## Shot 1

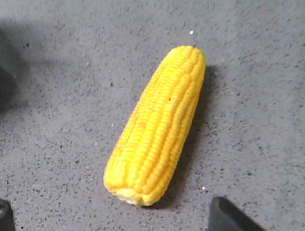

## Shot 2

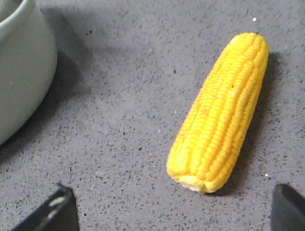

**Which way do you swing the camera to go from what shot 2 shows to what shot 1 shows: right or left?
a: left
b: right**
b: right

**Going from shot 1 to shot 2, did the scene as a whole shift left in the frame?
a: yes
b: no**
b: no

